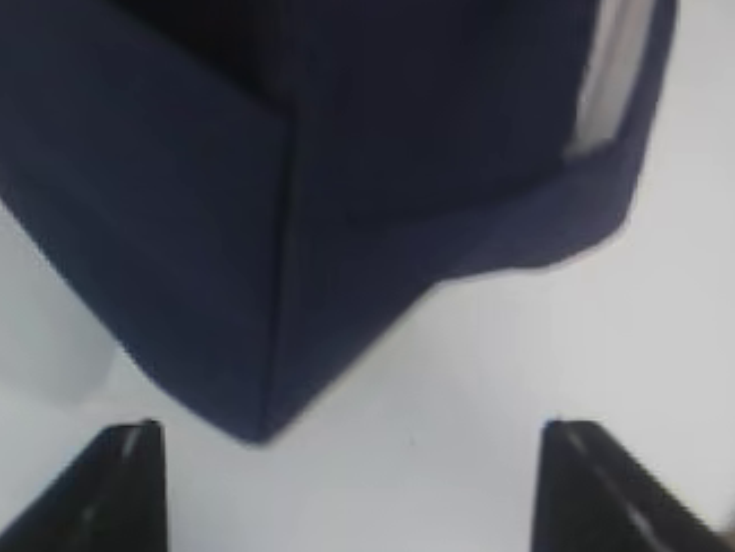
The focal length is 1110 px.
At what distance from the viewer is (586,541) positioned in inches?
3.97

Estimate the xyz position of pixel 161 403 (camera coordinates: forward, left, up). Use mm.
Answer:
(309, 57, -35)

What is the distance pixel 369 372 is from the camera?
328mm

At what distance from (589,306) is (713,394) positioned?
1.86 inches

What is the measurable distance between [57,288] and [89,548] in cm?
23.1

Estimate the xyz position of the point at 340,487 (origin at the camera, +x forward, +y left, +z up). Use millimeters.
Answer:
(315, 8, -59)

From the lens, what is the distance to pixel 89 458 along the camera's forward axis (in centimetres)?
10.6

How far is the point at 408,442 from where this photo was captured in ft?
1.065

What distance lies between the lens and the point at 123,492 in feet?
0.329

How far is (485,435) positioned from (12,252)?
14.6cm

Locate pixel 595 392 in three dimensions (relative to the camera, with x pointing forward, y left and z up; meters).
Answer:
(0.345, -0.070, -0.035)

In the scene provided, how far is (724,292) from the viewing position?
36.7 centimetres

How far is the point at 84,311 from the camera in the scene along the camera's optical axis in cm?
31.1

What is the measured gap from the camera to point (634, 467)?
105mm

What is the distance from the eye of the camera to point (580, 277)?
1.164 ft
